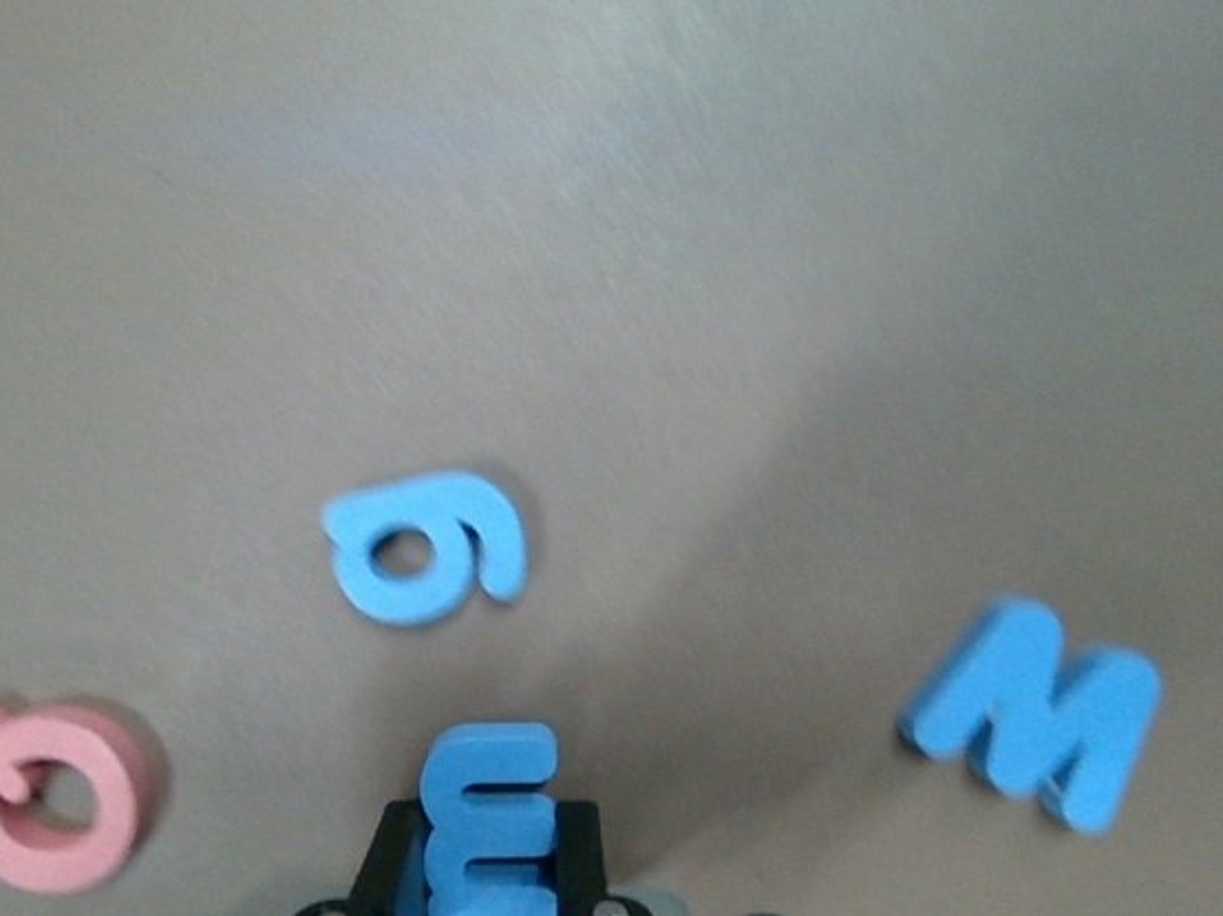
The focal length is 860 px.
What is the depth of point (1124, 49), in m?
0.143
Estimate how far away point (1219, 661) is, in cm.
15.2
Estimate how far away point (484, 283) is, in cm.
14.9
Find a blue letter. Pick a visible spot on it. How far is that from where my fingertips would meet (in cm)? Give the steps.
Where the fingertips would meet: at (491, 844), depth: about 16.4 cm
Blue letter: at (1056, 733), depth: about 14.7 cm
Forward = object depth - fingertip depth = 14.7 - 16.4 = -1.7 cm
Right of the fingertips: about 9.9 cm
Down from the fingertips: about -2.5 cm
Distance = sqrt(forward^2 + right^2 + down^2) = sqrt((-1.7)^2 + 9.9^2 + (-2.5)^2) = 10.4 cm
